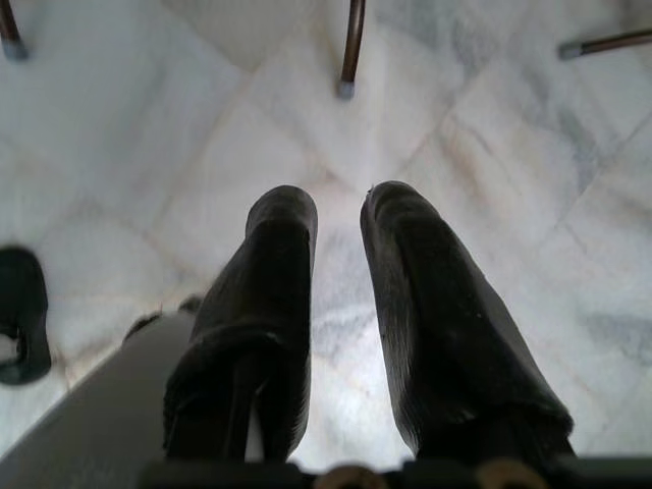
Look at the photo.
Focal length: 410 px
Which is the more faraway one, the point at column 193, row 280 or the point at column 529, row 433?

point at column 193, row 280

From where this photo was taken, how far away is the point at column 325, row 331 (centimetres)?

65.7

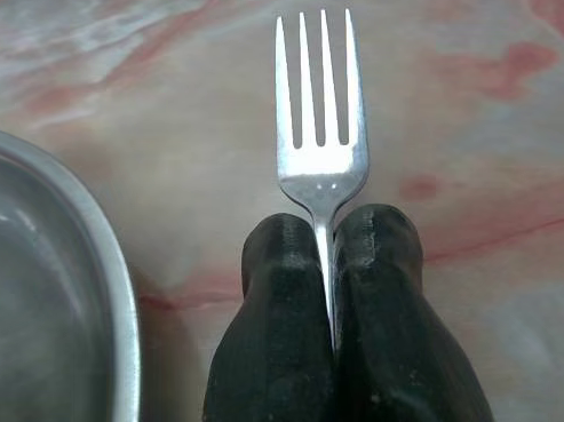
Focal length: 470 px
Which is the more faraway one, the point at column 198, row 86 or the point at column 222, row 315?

point at column 198, row 86

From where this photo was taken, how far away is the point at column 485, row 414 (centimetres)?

5.9

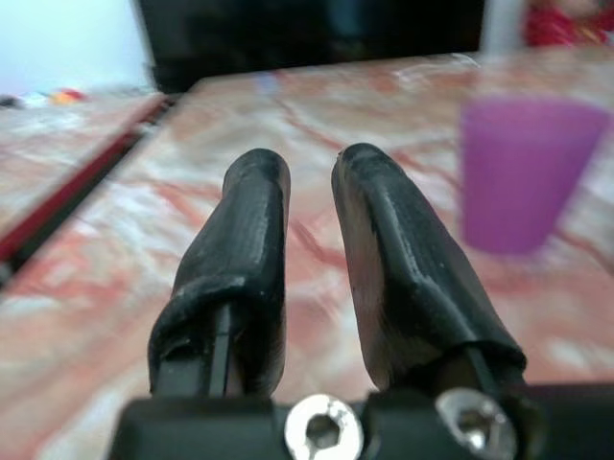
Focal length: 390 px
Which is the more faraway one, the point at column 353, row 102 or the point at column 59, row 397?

point at column 353, row 102

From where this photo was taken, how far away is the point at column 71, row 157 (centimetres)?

55.7

